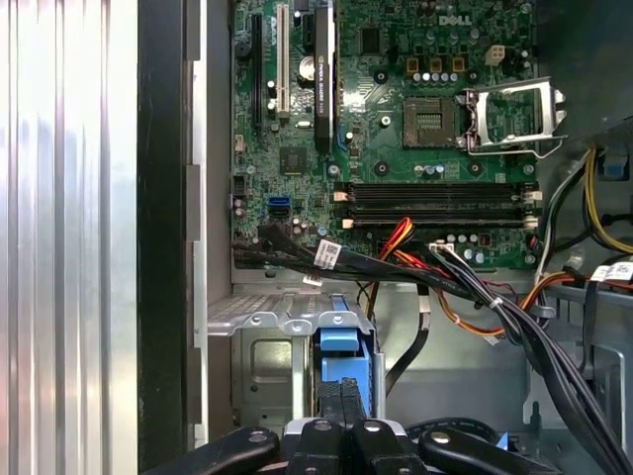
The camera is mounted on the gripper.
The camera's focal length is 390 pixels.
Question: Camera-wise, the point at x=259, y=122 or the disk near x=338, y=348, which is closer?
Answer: the disk near x=338, y=348

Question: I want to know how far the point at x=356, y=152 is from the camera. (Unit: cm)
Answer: about 31.3cm

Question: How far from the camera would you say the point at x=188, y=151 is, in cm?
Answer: about 16.3cm

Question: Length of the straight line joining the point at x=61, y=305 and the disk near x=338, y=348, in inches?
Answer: about 10.9in

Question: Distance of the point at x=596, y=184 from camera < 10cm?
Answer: no

